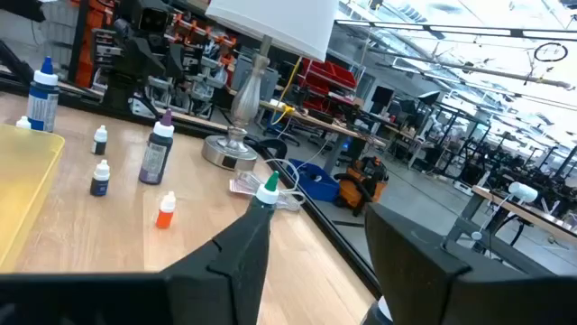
sideways offset of the orange bottle seen at 169,199 from fingertips - left 0.162m
the orange bottle seen at 169,199 distance along gripper axis - 0.226m
gripper tip distance to the purple-capped bottle seen at 159,145 - 0.384m
